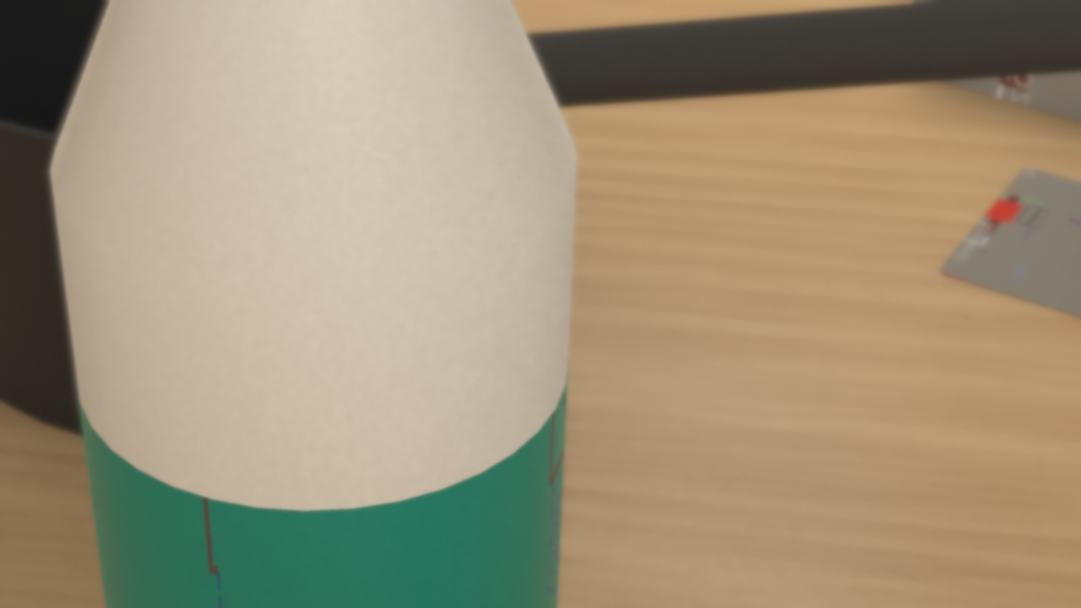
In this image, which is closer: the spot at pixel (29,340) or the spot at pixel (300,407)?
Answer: spot at pixel (300,407)
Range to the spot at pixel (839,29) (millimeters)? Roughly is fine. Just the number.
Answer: 498
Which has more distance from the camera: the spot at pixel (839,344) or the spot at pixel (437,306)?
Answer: spot at pixel (839,344)
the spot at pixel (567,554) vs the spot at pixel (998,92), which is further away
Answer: spot at pixel (998,92)
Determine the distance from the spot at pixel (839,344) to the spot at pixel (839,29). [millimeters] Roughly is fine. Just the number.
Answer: 112
